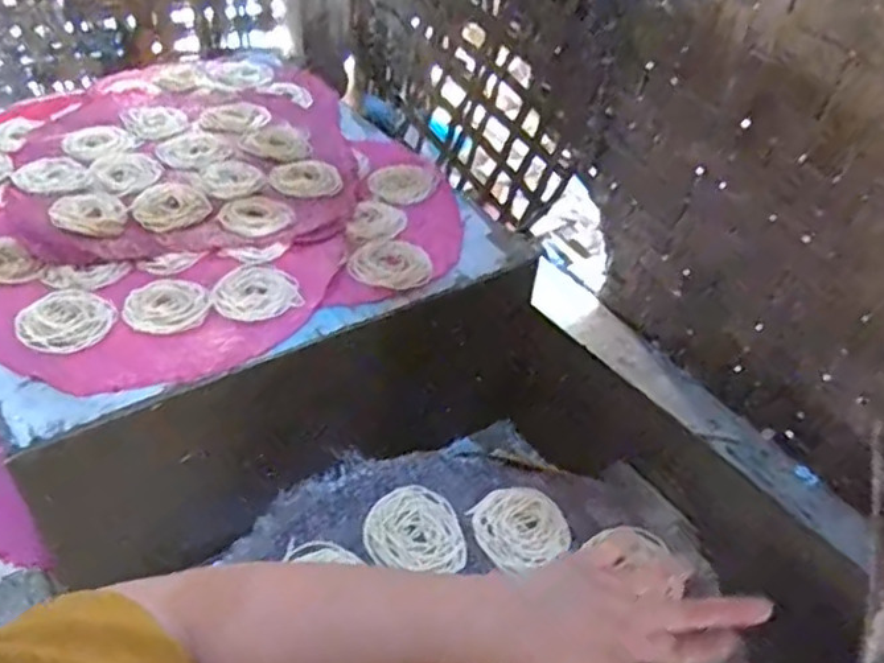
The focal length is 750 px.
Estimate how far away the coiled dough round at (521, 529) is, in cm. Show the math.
Edge pixels: (471, 528), (570, 528)
Physical size ≈ 7.4 cm
Apparent size = 570 − 471 = 99 px
Depth = focal length × physical size / apparent size = 750 × 7.4 / 99 = 56.1 cm
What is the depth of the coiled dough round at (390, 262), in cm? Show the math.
Edge pixels: (346, 266), (433, 266)
Physical size ≈ 8.4 cm
Apparent size = 433 − 346 = 87 px
Depth = focal length × physical size / apparent size = 750 × 8.4 / 87 = 72.4 cm
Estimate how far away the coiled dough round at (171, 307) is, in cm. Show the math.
Edge pixels: (121, 307), (210, 307)
Physical size ≈ 8.0 cm
Apparent size = 210 − 121 = 89 px
Depth = focal length × physical size / apparent size = 750 × 8.0 / 89 = 67.4 cm
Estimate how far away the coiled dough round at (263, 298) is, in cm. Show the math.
Edge pixels: (210, 298), (304, 298)
Physical size ≈ 8.6 cm
Apparent size = 304 − 210 = 94 px
Depth = focal length × physical size / apparent size = 750 × 8.6 / 94 = 68.6 cm
